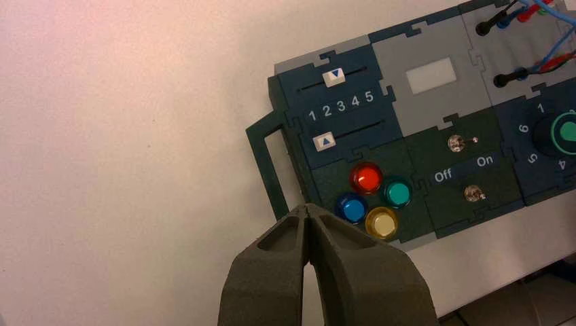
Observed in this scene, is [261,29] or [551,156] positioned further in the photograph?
[261,29]

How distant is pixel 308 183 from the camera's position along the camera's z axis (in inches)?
11.38

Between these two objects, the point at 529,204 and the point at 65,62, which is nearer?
the point at 529,204

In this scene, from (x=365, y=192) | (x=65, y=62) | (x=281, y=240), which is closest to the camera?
(x=281, y=240)

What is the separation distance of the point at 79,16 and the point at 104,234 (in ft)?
0.899

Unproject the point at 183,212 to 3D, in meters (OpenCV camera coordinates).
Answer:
(-0.131, 0.060, 0.369)

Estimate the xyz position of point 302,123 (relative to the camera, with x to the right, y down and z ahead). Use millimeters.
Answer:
(15, -41, 289)

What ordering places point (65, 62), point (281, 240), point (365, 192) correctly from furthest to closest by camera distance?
point (65, 62) > point (365, 192) > point (281, 240)

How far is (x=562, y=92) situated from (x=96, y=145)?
529mm

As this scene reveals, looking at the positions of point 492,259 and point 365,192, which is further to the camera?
point 492,259

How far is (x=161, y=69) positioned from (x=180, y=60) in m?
0.026

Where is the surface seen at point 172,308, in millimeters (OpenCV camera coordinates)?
(-145, 181, 369)

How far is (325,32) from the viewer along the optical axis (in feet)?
1.238

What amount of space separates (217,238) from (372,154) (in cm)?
21.6

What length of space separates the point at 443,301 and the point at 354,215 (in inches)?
8.59

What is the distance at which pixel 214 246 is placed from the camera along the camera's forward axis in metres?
0.371

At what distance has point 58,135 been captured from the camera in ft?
1.186

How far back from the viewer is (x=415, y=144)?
29.5cm

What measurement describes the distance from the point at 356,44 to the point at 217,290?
330 millimetres

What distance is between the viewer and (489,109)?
0.299 metres

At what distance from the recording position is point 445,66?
29.7 centimetres

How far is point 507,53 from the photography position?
0.300 metres

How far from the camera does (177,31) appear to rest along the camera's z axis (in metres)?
0.368
